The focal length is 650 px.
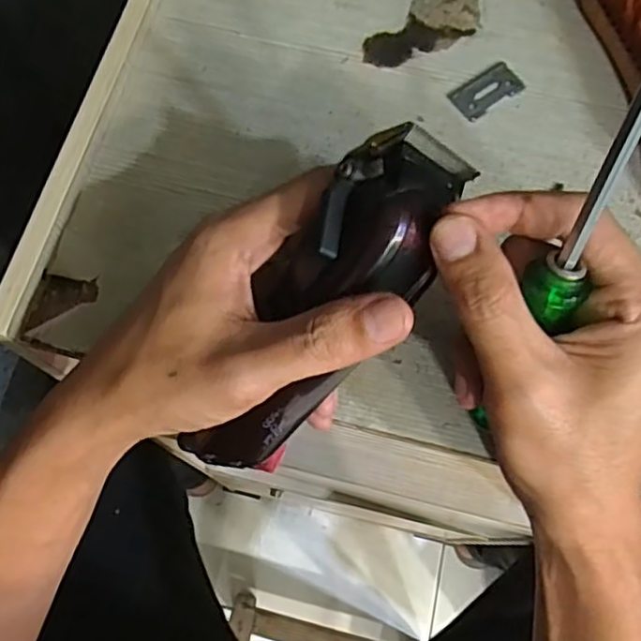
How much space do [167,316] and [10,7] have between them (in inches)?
19.22

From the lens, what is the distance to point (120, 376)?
0.822 feet

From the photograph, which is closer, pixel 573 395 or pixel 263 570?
pixel 573 395

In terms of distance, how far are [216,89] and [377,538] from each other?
3.044 ft

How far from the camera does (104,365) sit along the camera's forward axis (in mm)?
256

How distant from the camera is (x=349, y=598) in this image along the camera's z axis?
109.7 cm

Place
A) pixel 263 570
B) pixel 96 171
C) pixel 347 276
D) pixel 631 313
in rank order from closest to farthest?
pixel 631 313 < pixel 347 276 < pixel 96 171 < pixel 263 570

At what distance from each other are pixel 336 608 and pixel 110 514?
63.2cm

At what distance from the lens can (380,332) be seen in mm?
226

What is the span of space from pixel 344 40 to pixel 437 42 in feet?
0.18

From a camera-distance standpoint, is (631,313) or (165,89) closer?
(631,313)

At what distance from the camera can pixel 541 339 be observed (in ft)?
0.75

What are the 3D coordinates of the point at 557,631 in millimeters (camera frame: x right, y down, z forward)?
(99, 130, 271)

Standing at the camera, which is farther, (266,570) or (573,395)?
(266,570)

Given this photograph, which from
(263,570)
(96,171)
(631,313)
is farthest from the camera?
(263,570)

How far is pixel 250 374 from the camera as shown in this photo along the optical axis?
23.5 cm

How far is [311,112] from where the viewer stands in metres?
0.36

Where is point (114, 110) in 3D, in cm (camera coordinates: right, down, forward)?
(-11.2, -11.5, 35.3)

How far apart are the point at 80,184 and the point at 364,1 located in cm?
19.7

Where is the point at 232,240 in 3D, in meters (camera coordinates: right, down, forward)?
(-0.034, -0.031, 0.252)

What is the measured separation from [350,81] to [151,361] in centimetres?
21.0

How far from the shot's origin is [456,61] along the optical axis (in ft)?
1.22

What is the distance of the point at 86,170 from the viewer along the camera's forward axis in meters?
0.34
